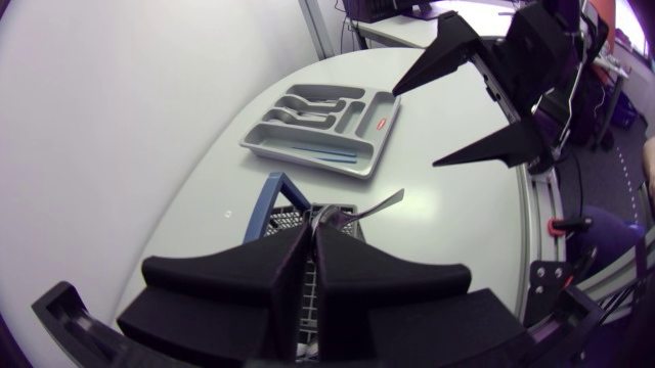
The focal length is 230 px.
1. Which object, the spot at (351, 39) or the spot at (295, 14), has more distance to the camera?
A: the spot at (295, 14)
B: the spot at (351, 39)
B
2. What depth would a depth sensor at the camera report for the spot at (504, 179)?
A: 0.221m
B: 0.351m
B
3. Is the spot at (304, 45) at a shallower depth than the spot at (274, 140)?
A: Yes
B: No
B
